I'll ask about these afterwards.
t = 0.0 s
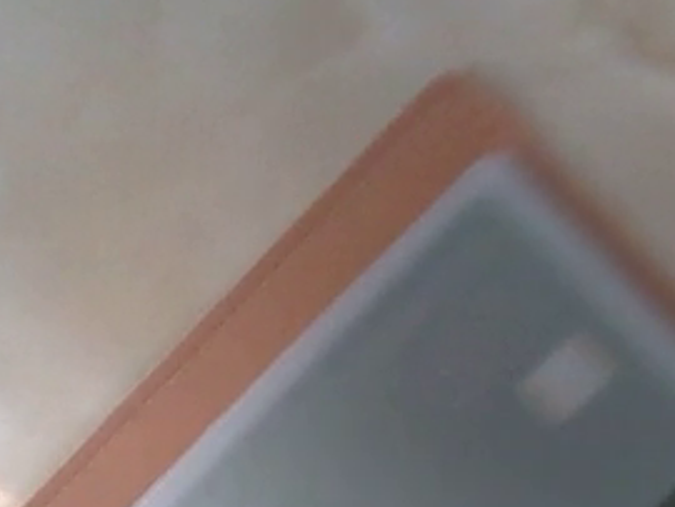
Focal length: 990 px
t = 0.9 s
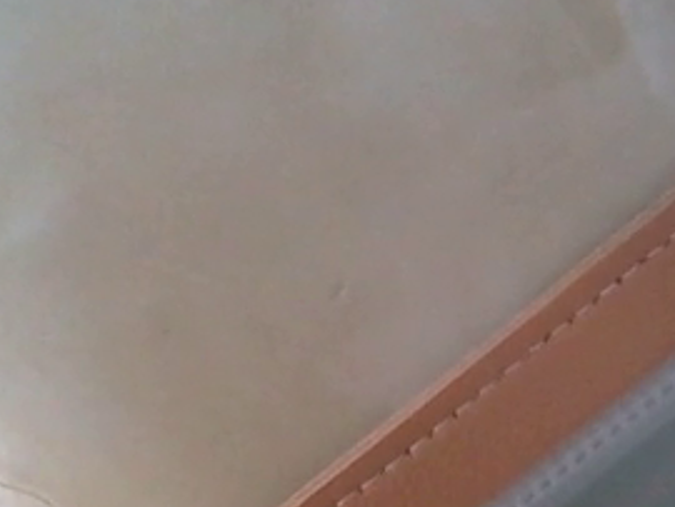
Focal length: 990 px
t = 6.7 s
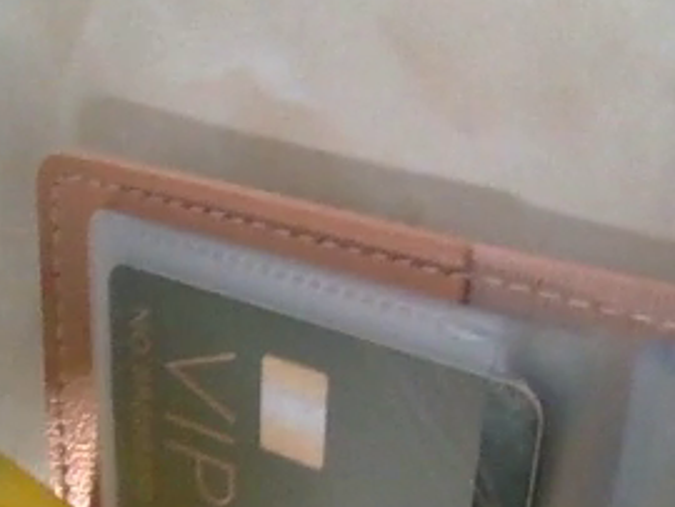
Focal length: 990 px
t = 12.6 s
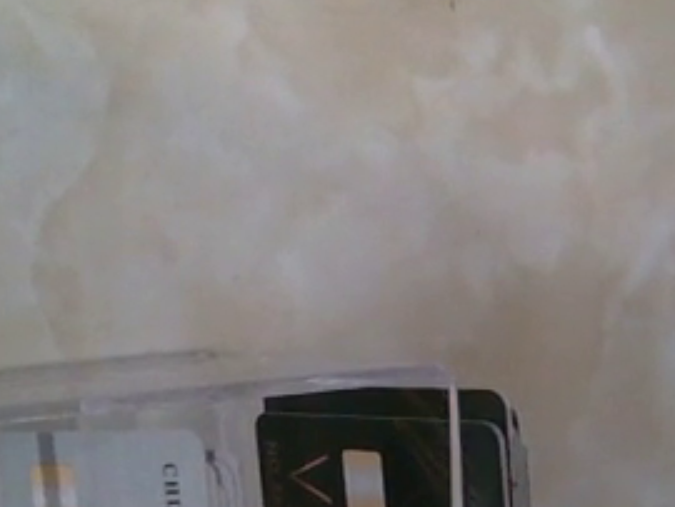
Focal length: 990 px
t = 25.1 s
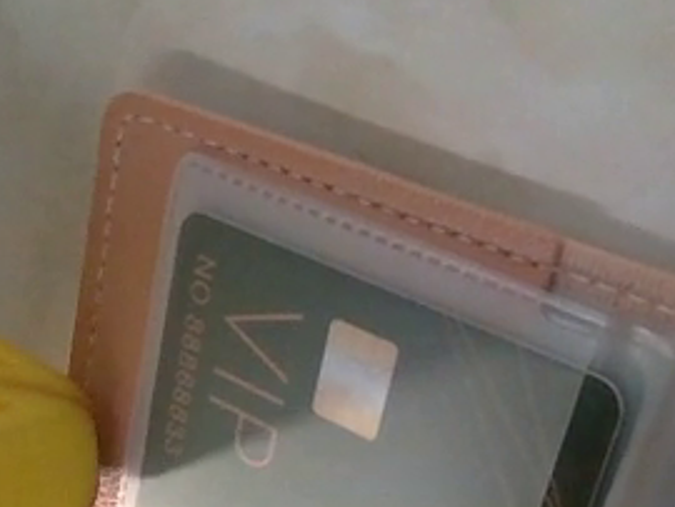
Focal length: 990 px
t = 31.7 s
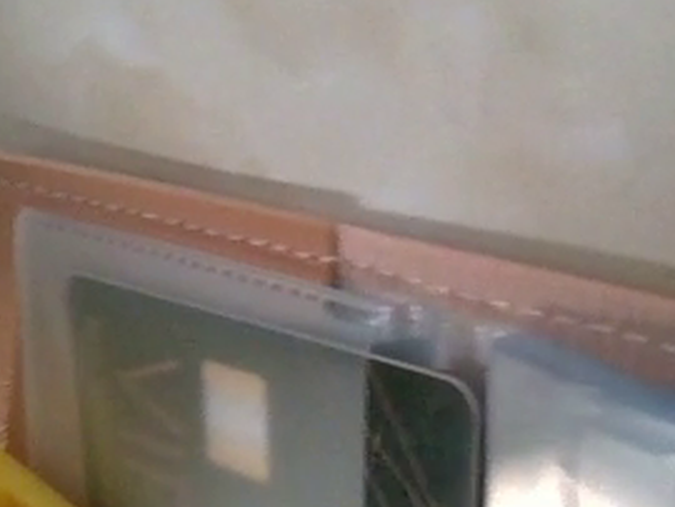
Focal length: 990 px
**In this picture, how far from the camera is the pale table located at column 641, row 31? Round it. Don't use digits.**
seven centimetres

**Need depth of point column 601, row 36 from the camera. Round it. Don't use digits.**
seven centimetres

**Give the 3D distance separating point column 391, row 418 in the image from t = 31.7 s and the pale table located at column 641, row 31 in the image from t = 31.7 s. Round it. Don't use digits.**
four centimetres

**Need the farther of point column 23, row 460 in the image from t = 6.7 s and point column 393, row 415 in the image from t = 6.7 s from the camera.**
point column 23, row 460 in the image from t = 6.7 s

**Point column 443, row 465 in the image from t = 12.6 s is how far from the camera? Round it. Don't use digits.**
fourteen centimetres

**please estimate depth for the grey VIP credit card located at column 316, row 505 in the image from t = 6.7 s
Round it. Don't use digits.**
ten centimetres

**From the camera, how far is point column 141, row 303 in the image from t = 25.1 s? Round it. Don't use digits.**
twelve centimetres

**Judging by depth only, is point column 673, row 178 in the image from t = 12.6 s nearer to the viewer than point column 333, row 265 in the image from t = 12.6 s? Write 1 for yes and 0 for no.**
0

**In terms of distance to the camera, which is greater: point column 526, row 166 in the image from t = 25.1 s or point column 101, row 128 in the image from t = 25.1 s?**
point column 101, row 128 in the image from t = 25.1 s

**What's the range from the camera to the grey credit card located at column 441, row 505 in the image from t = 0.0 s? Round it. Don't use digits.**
fourteen centimetres

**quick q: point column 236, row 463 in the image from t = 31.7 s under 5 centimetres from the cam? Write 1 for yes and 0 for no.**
0

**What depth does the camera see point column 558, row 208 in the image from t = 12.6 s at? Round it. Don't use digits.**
twenty-three centimetres

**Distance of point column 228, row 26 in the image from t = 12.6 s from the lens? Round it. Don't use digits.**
twenty-one centimetres

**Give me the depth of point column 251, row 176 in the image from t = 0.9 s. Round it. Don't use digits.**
ten centimetres

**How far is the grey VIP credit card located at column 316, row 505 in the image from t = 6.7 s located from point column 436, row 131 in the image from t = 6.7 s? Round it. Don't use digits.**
four centimetres

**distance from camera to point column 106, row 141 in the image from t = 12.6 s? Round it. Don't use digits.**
twenty centimetres

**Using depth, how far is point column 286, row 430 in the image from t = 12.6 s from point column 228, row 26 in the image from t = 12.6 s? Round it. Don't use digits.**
nine centimetres

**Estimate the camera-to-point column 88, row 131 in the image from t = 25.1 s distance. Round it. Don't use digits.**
fourteen centimetres

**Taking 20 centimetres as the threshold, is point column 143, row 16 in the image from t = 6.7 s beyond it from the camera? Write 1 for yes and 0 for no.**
0

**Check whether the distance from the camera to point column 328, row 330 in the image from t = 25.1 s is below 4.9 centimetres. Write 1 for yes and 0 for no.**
0

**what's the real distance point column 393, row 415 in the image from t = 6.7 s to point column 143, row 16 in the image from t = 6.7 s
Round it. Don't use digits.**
six centimetres

